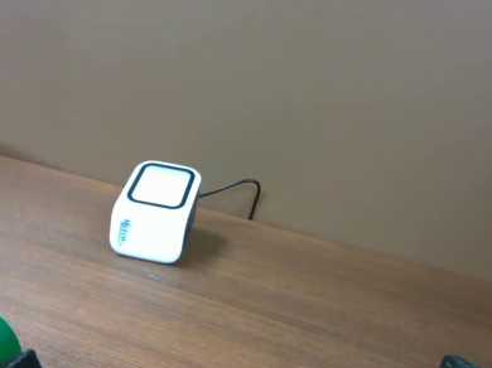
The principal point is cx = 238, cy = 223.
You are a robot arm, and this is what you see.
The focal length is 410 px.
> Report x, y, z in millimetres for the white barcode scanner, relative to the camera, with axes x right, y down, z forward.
(-98, -27, 496)
